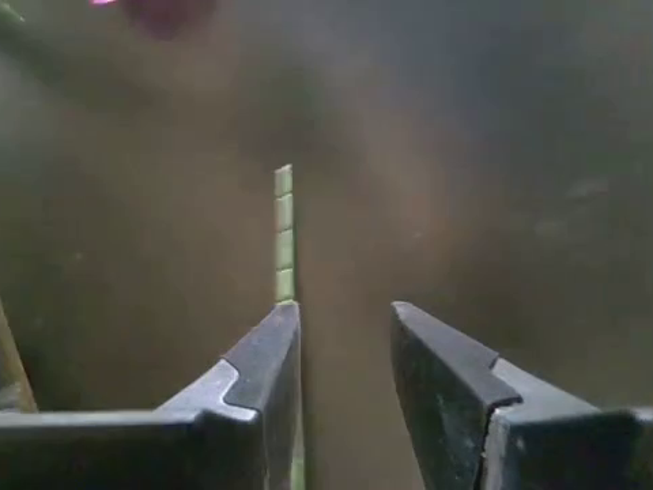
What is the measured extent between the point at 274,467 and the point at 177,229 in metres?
0.223

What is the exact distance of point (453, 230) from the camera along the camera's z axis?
0.737 feet

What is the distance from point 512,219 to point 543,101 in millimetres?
59

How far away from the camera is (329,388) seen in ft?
0.781

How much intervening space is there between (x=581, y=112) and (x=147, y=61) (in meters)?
0.253

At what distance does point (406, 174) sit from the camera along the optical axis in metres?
0.232

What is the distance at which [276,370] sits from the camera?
0.225 ft

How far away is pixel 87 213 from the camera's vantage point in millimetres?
289

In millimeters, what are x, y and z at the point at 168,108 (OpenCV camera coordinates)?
(-100, -87, 275)

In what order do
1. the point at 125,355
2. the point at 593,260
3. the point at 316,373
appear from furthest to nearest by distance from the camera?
the point at 125,355 > the point at 316,373 > the point at 593,260

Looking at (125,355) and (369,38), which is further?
(125,355)

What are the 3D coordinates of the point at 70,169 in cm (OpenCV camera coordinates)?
(-17.6, -5.2, 29.5)

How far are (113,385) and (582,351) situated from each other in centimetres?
26.8

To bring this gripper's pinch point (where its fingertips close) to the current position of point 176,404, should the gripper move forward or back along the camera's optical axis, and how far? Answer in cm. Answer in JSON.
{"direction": "back", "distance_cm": 5.0}

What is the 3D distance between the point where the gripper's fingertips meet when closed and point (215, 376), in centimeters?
4.9

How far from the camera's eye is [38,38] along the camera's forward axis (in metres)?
0.309

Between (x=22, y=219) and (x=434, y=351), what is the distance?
330mm

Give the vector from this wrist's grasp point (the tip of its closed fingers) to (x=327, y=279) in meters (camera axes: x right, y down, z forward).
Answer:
(-0.006, 0.000, 0.132)

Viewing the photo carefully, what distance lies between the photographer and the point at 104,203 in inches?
11.25

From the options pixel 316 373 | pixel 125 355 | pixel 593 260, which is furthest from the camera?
pixel 125 355

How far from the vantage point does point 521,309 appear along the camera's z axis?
0.215 m

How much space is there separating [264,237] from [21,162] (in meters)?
0.201

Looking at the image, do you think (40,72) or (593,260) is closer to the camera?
(593,260)

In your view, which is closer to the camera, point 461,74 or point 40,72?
point 461,74

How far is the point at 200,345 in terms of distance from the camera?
0.261m

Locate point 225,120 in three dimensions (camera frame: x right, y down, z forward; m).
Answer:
(-0.061, -0.075, 0.263)

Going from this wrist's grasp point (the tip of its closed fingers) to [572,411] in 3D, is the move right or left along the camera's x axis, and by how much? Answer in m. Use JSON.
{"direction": "right", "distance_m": 0.026}
